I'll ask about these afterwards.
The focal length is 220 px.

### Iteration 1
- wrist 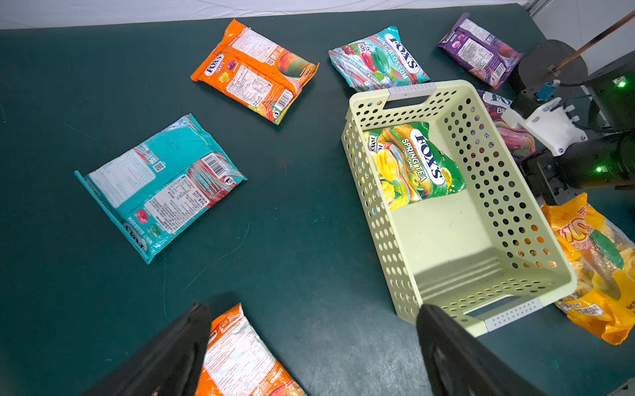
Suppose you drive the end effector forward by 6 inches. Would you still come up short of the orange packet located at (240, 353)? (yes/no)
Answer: No.
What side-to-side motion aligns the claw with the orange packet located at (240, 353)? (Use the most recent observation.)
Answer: 3.1 inches left.

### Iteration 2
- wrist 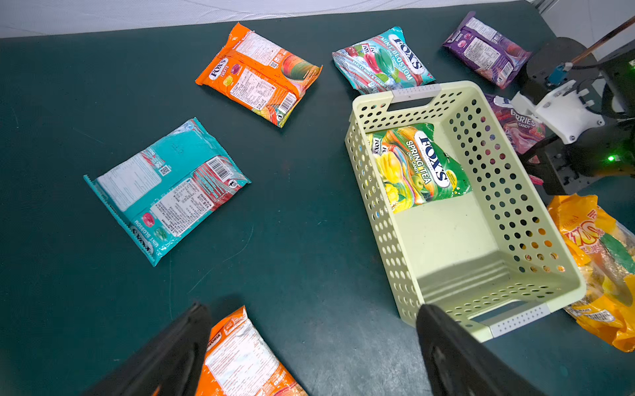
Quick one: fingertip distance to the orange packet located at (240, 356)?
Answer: 8.1 inches.
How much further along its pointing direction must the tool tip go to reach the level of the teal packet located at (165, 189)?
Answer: 7.7 inches.
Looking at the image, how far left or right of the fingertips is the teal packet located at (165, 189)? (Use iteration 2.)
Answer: 7.5 inches left.
